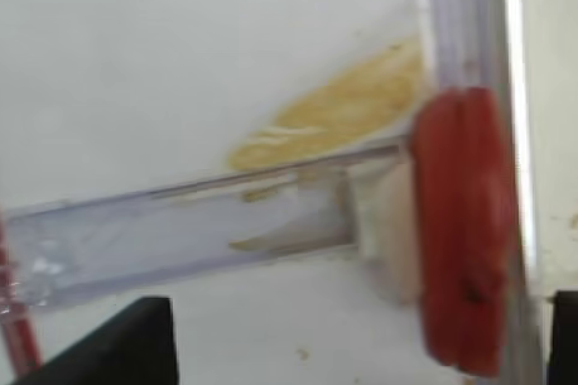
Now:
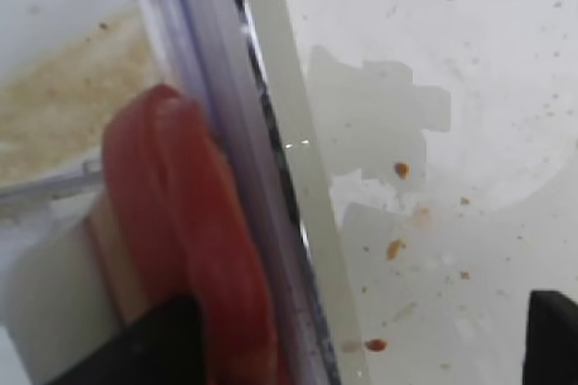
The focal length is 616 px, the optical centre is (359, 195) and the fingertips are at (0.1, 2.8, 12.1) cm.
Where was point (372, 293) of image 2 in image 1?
[556, 254]
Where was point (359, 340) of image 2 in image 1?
[541, 292]
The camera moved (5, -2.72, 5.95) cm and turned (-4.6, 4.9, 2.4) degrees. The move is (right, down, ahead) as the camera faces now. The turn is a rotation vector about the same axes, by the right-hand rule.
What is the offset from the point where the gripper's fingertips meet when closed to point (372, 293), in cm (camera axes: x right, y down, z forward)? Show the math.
Same point in image 1: (556, 254)
Lens distortion: small
With the camera's turn undone = (556, 254) rotated by (4.6, -4.9, -2.4) degrees = (500, 197)
Disparity in x = 500 - 372 = 128 px
Pixels from centre = 500 - 359 = 141 px
Depth = (focal length × move right - pixels from centre × move ahead) / disparity = (616 × 5 - 141 × 5.95) / 128 = (3080 - 838.95) / 128 = 2241.05 / 128 = 17.5 cm
Right of the camera = (x - centre x) × depth / focal length = (372 - 359) × 17.5 / 616 = 0.4 cm
Down from the camera = (y - centre y) × depth / focal length = (293 - 195) × 17.5 / 616 = 2.8 cm
From the fingertips = (right, down, depth) - fingertips = (0.4, 2.8, 17.5) - (0.1, 2.8, 12.1) = (0.3, 0.0, 5.4) cm
Would closing now pinch that exact spot? no
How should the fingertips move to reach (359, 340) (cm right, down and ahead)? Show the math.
Same point in image 1: (541, 292)
Lens distortion: small
With the camera's turn undone = (541, 292) rotated by (4.6, -4.9, -2.4) degrees = (486, 234)
Disparity in x = 486 - 359 = 127 px
Pixels from centre = 486 - 359 = 127 px
Depth = (focal length × move right - pixels from centre × move ahead) / disparity = (616 × 5 - 127 × 5.95) / 127 = (3080 - 755.65) / 127 = 2324.35 / 127 = 18.3 cm
Right of the camera = (x - centre x) × depth / focal length = (359 - 359) × 18.3 / 616 = 0.0 cm
Down from the camera = (y - centre y) × depth / focal length = (340 - 195) × 18.3 / 616 = 4.3 cm
From the fingertips = (right, down, depth) - fingertips = (0.0, 4.3, 18.3) - (0.1, 2.8, 12.1) = (-0.1, 1.5, 6.2) cm
Would closing now pinch that exact spot? no
